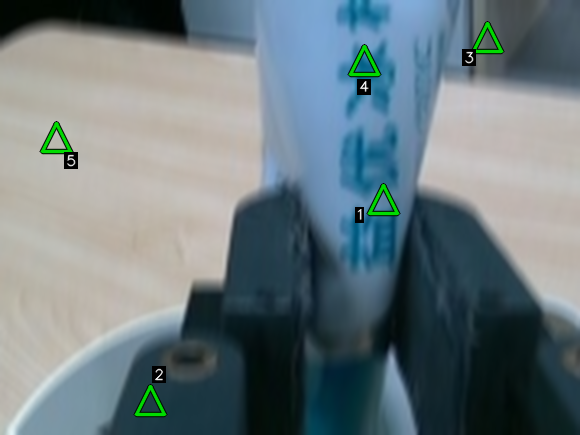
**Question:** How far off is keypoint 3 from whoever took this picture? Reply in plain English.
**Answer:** Seen from the camera, keypoint 3 lies at a depth of 142.0 centimetres.

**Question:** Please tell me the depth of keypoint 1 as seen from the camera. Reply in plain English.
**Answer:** From where the picture was taken, keypoint 1 is about 9.2 centimetres away.

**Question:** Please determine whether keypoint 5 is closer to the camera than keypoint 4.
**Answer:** No.

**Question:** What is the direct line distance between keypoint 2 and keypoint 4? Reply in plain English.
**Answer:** The 3D distance between keypoint 2 and keypoint 4 comes to 4.7 centimetres.

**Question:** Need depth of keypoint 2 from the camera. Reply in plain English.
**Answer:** The camera is separated from keypoint 2 by 6.5 centimetres.

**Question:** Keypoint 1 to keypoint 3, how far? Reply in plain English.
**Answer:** The direct distance between keypoint 1 and keypoint 3 works out to 143.1 centimetres.

